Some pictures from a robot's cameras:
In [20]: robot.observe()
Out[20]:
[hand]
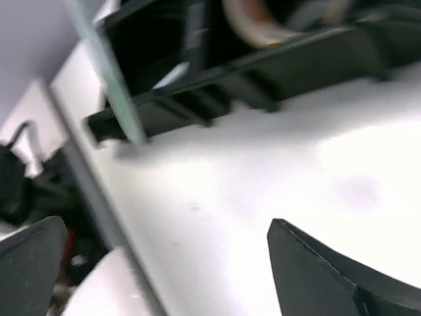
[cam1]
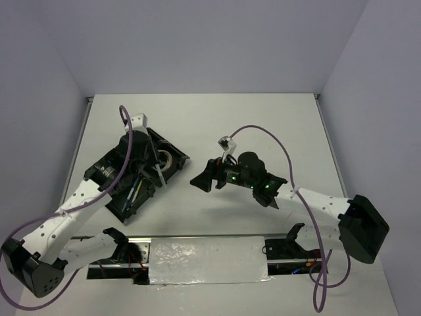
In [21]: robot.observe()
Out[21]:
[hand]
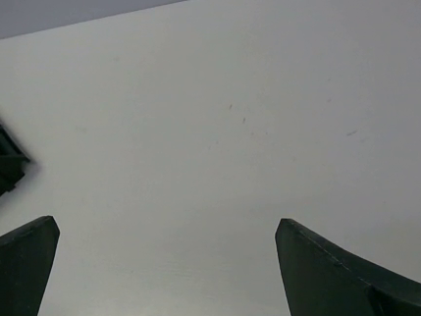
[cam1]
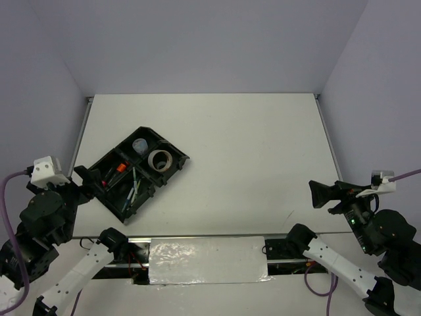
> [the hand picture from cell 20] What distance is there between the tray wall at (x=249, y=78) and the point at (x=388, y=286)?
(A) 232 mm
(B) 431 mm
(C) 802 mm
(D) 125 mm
(A)
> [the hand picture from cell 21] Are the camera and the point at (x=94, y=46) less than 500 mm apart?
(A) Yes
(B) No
(B)
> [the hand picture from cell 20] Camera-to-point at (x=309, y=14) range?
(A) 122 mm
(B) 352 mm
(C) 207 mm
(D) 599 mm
(B)
